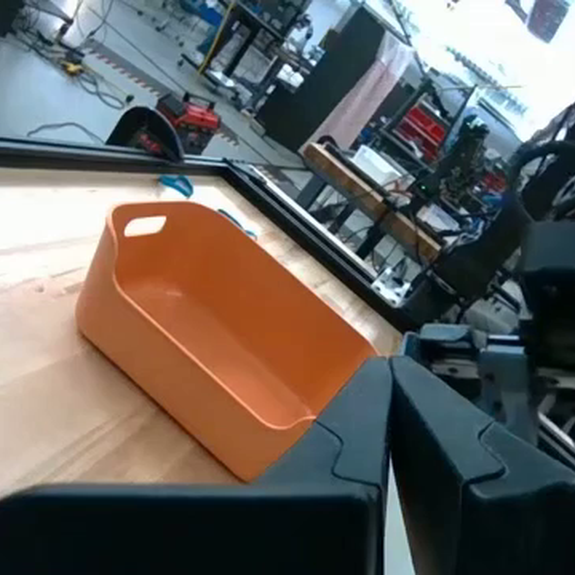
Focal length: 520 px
> Determine the left-right offset of the orange basket located at <222, 336> from the fingertips.
I'd say 11.4 cm left.
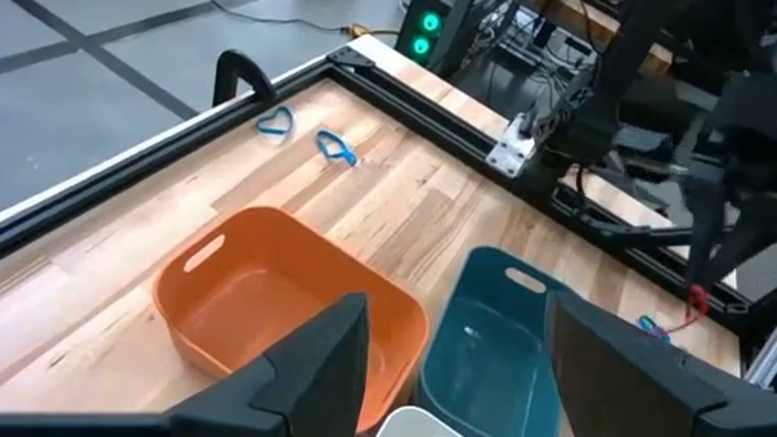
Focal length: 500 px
> Determine the left-right offset of the orange basket located at <253, 278> from the fingertips.
I'd say 17.6 cm left.
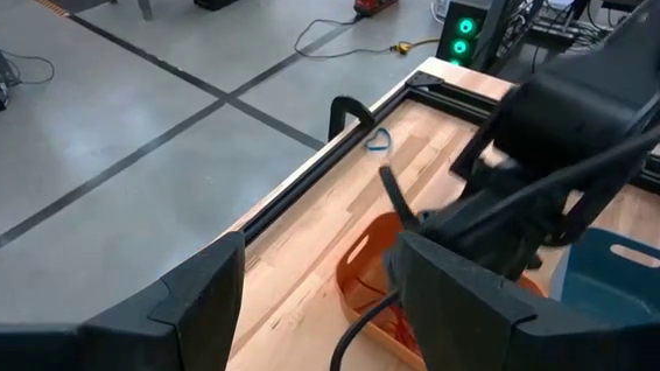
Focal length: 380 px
> Determine the left-right offset of the orange basket located at <360, 270> from the fingertips.
I'd say 8.2 cm right.
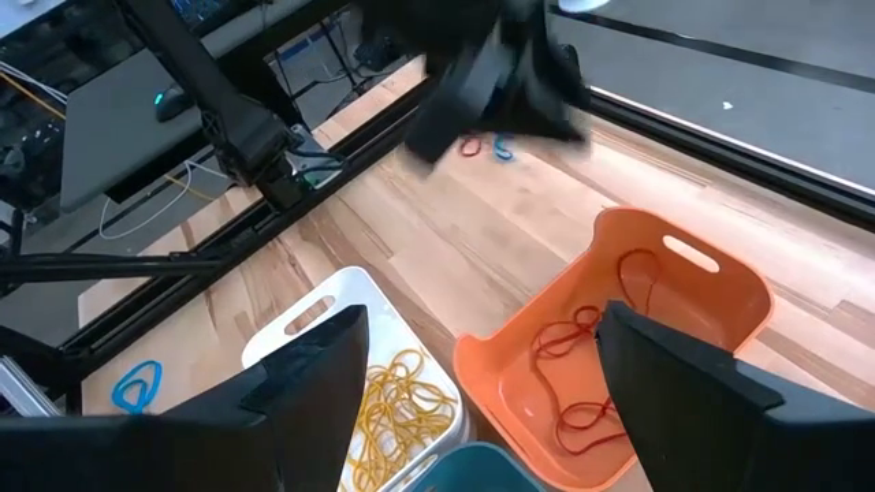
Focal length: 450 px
> Determine the left-right offset of the white basket located at <350, 286> from the fingertips.
I'd say 10.5 cm left.
